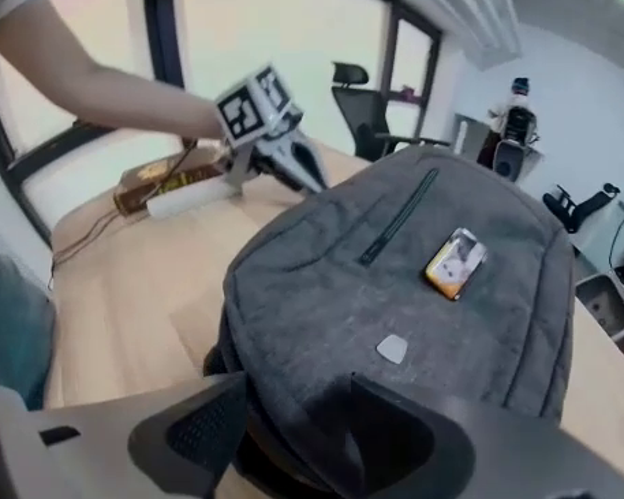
what's the real distance the surface at (268, 193) to the spot at (411, 261)
[cm] Reply in plain English.
Just about 26.1 centimetres.
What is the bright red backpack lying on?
The backpack is grey, not red; it's on a wooden table.
Estimate how far from the lens the spot at (411, 261) is. [cm] Reply in plain English.
That's 19.5 centimetres.
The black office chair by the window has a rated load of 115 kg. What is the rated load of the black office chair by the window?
The black office chair by the window is rated for a load of 115 kg.
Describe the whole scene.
A grey backpack lies on a light wooden table in an office-like room, with a small yellow-and-white item and a small pale piece on top of it. A person's arm reaches in from the left with a gripper that has a patterned cube on it. Black office chairs, bright windows and another person are in the background.
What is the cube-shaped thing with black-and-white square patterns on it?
It is a marker cube attached to a hand-held gripper.
Of the surface at (123, 353) and the surface at (436, 130), which one is farther from the camera? Reply in plain English.
Looks like the surface at (436, 130).
